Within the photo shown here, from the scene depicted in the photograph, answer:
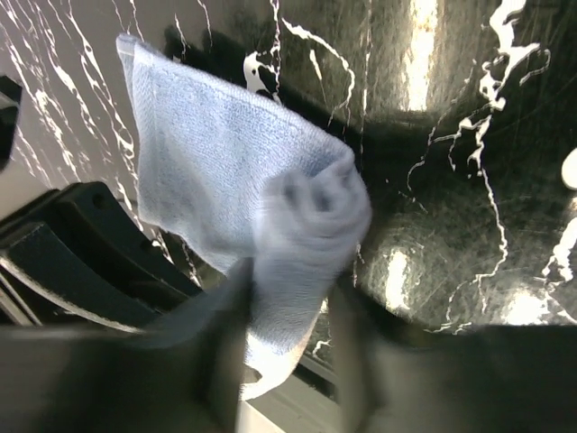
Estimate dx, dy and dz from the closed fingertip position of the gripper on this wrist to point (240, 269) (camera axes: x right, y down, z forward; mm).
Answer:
(-17, -2, -21)

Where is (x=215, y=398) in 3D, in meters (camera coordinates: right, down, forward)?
(-0.015, 0.034, 0.067)

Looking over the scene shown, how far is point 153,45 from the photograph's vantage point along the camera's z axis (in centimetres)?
19.5

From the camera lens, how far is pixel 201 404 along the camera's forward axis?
61mm

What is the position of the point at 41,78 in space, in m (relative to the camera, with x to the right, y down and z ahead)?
(-0.228, -0.129, 0.316)

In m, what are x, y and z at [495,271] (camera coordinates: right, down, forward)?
(0.079, 0.020, 0.135)

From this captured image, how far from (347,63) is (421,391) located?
0.388 feet

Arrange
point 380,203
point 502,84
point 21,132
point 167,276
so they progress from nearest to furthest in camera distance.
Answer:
point 502,84 → point 380,203 → point 167,276 → point 21,132

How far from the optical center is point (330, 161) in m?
0.14

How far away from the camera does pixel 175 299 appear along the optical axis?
0.576ft

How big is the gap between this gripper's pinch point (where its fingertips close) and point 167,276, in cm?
6.8

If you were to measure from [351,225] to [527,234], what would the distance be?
61mm

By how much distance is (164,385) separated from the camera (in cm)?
5.0

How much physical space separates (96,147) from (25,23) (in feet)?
0.34

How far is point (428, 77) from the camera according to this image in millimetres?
116

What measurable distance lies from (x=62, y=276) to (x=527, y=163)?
178mm

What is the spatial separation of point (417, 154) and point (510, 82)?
0.04 meters

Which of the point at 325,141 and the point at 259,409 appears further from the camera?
the point at 259,409

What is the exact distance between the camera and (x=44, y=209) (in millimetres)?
156

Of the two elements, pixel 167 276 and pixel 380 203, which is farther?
pixel 167 276

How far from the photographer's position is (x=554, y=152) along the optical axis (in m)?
0.10

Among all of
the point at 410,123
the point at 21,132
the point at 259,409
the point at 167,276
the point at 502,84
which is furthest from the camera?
the point at 21,132

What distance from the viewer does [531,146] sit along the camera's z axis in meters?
0.11

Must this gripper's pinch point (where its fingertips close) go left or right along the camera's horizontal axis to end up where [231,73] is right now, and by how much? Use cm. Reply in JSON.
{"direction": "left", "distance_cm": 2.8}

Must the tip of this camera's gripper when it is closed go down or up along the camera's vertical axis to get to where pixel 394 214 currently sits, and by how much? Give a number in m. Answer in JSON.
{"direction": "up", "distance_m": 0.022}

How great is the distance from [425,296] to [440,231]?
0.126 ft
